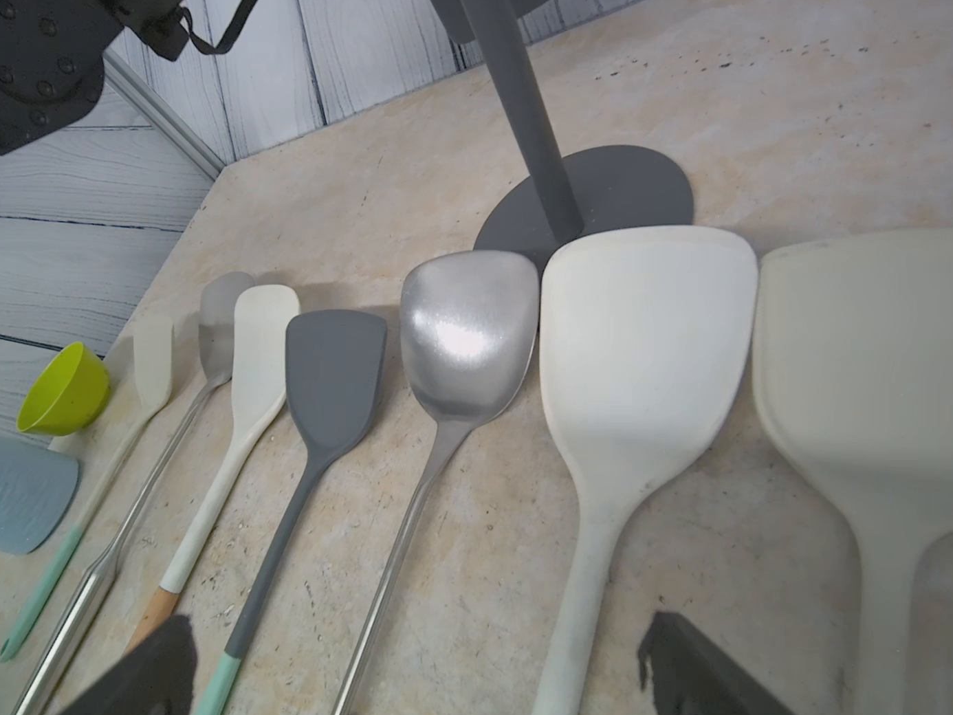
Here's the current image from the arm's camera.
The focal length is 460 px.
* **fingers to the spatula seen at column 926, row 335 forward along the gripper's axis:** 83 millimeters
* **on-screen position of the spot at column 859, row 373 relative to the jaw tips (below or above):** above
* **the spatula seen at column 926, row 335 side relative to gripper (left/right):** right
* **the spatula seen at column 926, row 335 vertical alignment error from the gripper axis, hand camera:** up by 25 millimeters
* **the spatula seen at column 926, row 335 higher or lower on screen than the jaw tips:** higher
